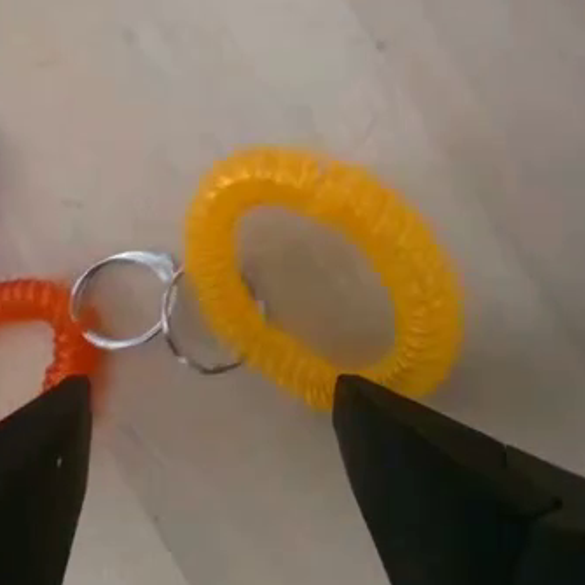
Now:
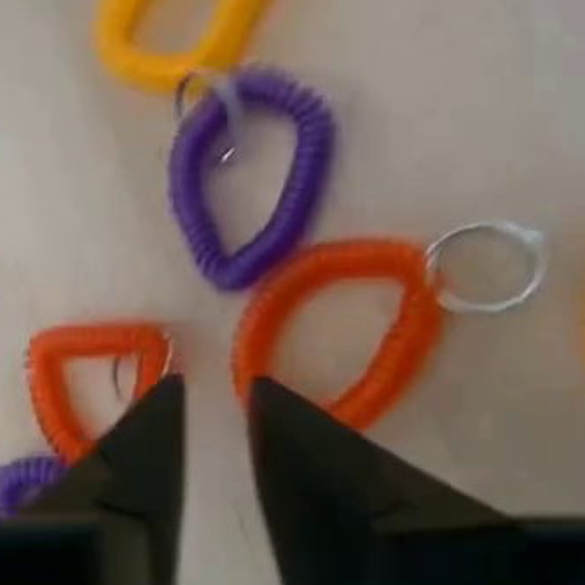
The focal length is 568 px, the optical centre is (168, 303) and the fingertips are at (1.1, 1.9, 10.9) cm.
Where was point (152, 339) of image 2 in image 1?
out of view
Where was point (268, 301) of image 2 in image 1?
out of view
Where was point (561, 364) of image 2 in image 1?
[202, 389]
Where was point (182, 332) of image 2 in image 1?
out of view
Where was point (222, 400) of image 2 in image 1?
out of view
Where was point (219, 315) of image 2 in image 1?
out of view
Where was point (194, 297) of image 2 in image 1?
out of view
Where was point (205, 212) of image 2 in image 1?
out of view
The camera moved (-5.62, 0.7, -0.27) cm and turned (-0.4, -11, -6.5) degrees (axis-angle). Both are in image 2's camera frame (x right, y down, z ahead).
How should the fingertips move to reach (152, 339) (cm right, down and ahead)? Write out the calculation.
Match in image 1: out of view, so can't triangulate
Depth ~ 16.1 cm
Right of the camera = (x - centre x) * depth / focal length = (152 - 168) * 16.1 / 568 = -0.5 cm
Down from the camera = (y - centre y) * depth / focal length = (339 - 303) * 16.1 / 568 = 1.0 cm
From the fingertips = (right, down, depth) - fingertips = (-0.5, 1.0, 16.1) - (1.1, 1.9, 10.9) = (-1.6, -0.9, 5.2) cm
If I closed now, would that point be between the fingertips? no
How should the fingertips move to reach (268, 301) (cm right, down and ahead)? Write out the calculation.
Match in image 1: out of view, so can't triangulate
Depth ~ 14.6 cm
Right of the camera = (x - centre x) * depth / focal length = (268 - 168) * 14.6 / 568 = 2.6 cm
Down from the camera = (y - centre y) * depth / focal length = (301 - 303) * 14.6 / 568 = -0.1 cm
From the fingertips = (right, down, depth) - fingertips = (2.6, -0.1, 14.6) - (1.1, 1.9, 10.9) = (1.5, -2.0, 3.7) cm
If I closed now, would that point be between the fingertips? no
